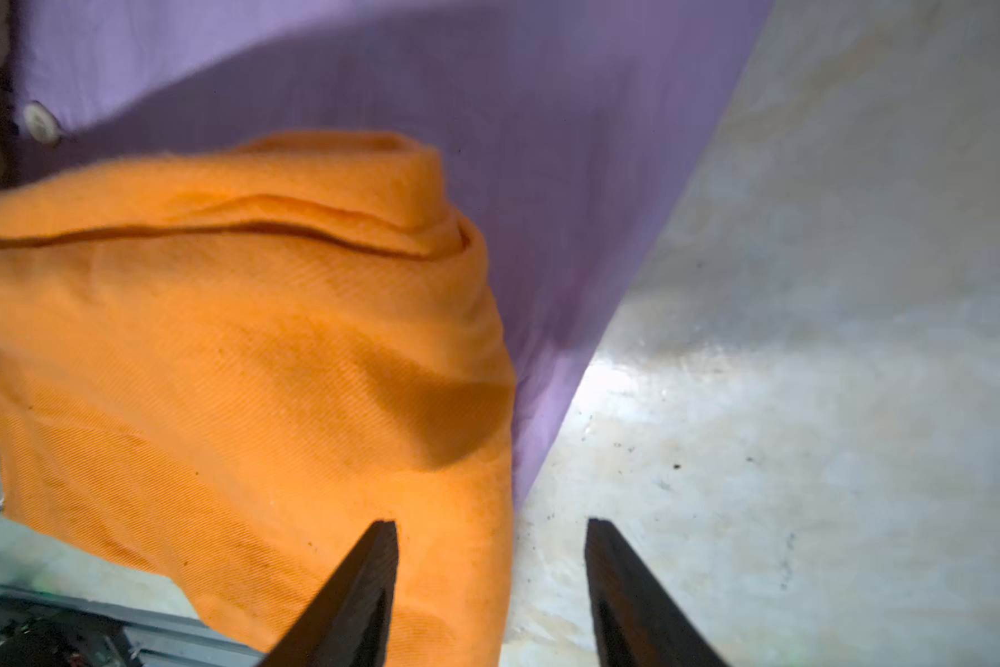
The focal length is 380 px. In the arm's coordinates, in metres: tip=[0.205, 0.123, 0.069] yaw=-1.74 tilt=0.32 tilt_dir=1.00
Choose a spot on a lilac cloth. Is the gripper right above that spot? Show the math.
Lilac cloth: pixel (565, 99)
Where the gripper would land: (500, 468)
Gap right in the image ≈ 0.010 m
Gap up in the image ≈ 0.101 m
Image right, in the arm's axes = (cos(yaw), sin(yaw)) = (cos(-1.74), sin(-1.74)) = (-0.168, -0.986)
Image up, in the arm's axes = (-sin(yaw), cos(yaw)) = (0.986, -0.168)
Move = gap right * image right + gap up * image up = 0.010 * (-0.168, -0.986) + 0.101 * (0.986, -0.168) = (0.098, -0.027) m
Goal = tip + move = (0.205, 0.123) + (0.098, -0.027) = (0.303, 0.096) m
Distance to move = sqrt(0.098^2 + (-0.027)^2) = 0.102 m
Lined up (within 0.02 m)? 0.102 >= 0.02, so no
